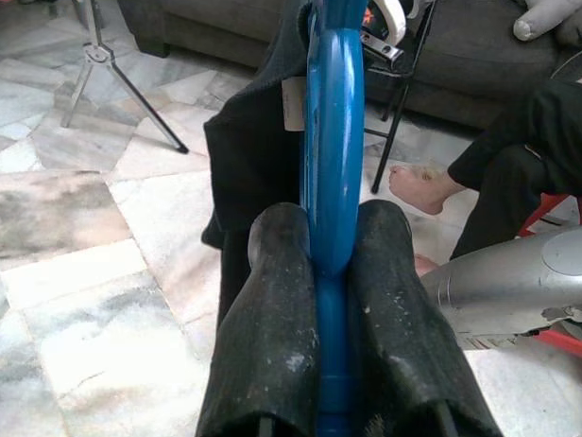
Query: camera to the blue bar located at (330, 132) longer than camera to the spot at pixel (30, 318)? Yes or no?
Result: no
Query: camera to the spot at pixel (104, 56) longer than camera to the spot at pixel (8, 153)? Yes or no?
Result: no
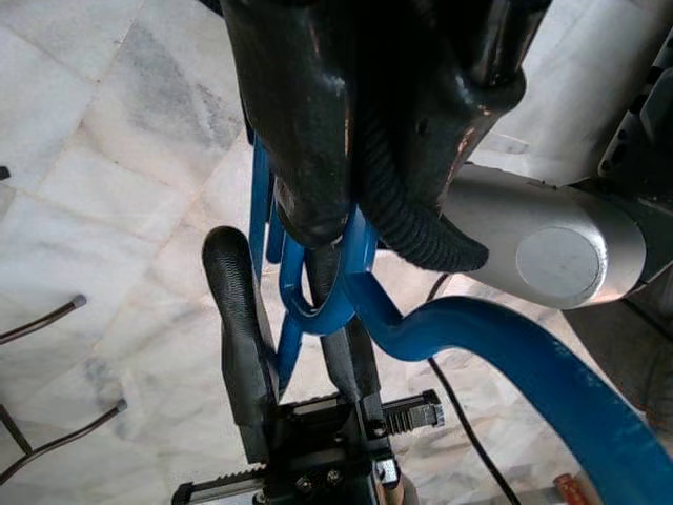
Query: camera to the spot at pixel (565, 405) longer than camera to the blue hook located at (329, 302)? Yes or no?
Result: no
